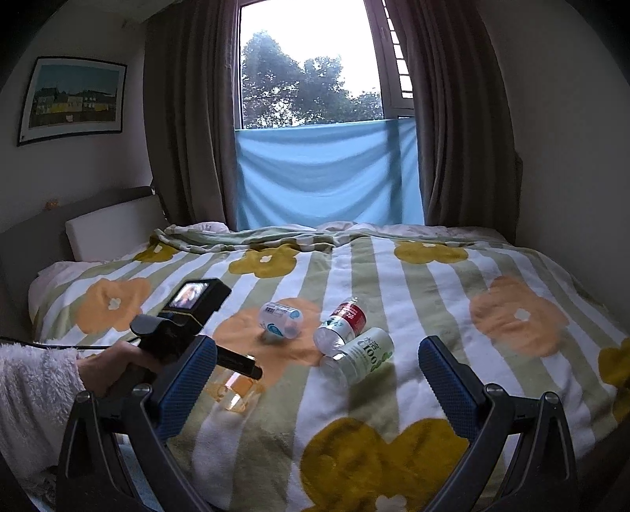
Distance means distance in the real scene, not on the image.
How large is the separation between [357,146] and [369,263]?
30.28 inches

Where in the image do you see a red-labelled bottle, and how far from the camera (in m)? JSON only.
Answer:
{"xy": [342, 323], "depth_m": 0.387}

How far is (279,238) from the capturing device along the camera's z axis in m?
0.901

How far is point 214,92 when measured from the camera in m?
0.972

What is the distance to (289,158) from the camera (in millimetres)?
1178

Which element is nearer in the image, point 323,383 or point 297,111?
point 323,383

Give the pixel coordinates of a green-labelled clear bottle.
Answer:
(360, 354)

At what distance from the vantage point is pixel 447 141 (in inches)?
35.08

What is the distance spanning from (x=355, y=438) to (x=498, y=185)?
1242 millimetres

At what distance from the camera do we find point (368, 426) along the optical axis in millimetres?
254

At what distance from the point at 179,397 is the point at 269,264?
2.292 ft

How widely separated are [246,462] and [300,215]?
1158mm

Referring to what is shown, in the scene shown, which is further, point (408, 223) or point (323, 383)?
point (408, 223)

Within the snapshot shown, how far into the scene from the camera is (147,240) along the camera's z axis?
1002mm

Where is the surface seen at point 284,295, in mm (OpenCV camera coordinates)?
(-79, 71, 607)

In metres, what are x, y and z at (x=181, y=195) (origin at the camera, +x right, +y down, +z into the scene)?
(-0.720, -0.383, 1.118)

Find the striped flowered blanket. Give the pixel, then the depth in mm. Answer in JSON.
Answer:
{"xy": [433, 283], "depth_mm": 547}

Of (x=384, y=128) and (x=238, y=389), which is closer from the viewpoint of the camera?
(x=238, y=389)

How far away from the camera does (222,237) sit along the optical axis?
96.3 cm

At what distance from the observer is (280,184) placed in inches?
47.83
